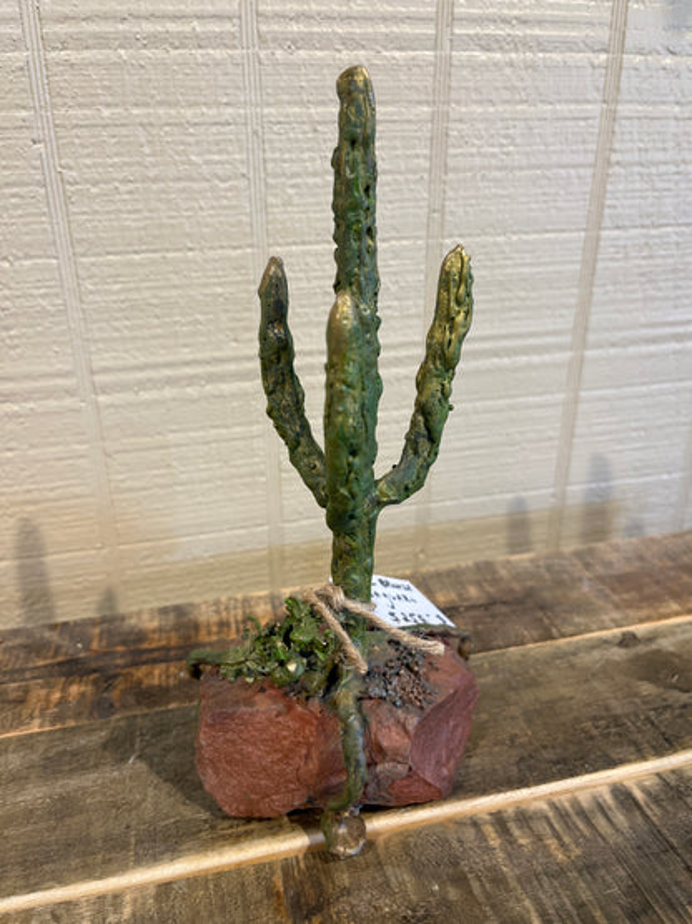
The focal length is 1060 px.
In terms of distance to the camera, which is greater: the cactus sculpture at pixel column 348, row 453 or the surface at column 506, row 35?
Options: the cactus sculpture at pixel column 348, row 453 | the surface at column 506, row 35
the surface at column 506, row 35
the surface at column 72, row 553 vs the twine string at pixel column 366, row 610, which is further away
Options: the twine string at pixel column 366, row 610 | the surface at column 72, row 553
the surface at column 72, row 553
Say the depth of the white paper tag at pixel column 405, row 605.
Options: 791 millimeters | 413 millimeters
413 millimeters
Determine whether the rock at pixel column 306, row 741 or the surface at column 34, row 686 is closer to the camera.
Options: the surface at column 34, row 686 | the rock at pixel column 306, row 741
the rock at pixel column 306, row 741
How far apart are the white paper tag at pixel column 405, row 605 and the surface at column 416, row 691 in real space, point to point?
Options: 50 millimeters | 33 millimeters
50 millimeters
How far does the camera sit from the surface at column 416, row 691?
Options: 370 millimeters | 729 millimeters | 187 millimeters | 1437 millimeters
370 millimeters
